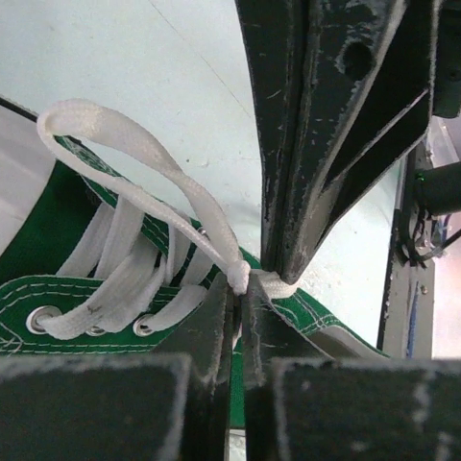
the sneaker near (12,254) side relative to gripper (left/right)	Left
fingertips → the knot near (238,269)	2.3 centimetres
